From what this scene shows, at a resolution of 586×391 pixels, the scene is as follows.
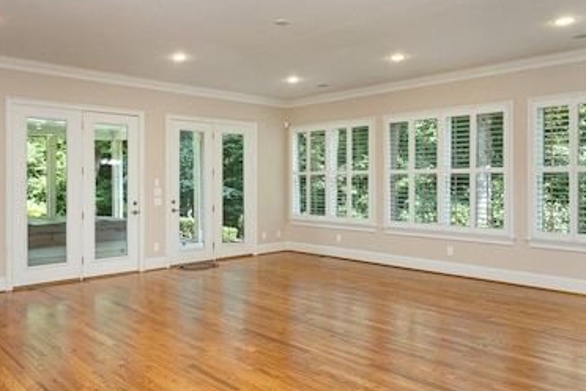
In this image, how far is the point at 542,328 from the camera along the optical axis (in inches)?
183

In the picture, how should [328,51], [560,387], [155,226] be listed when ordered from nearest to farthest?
1. [560,387]
2. [328,51]
3. [155,226]

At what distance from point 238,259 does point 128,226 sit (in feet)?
6.80

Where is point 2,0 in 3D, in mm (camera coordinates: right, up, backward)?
(-2305, 1543, -3628)

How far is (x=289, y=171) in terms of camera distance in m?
9.03

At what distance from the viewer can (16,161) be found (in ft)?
18.1

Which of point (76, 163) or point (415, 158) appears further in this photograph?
point (415, 158)

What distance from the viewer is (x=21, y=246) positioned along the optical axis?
219 inches

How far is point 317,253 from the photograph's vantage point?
864cm

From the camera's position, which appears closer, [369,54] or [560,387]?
[560,387]

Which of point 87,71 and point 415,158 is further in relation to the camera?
point 415,158

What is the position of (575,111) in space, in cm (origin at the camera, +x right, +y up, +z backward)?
(316, 96, -607)

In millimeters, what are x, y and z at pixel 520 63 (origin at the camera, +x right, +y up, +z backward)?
(2699, 1595, -6357)

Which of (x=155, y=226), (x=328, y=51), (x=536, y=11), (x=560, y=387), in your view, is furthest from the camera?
(x=155, y=226)

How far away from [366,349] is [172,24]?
3.23 metres

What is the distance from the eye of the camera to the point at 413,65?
6426 millimetres

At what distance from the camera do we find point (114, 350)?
3673 mm

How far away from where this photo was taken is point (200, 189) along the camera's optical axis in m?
7.66

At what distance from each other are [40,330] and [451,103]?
5734mm

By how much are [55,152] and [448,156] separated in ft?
17.0

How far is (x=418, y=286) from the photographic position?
20.7 ft

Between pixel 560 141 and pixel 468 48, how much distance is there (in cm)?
162

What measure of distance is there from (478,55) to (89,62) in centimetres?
459
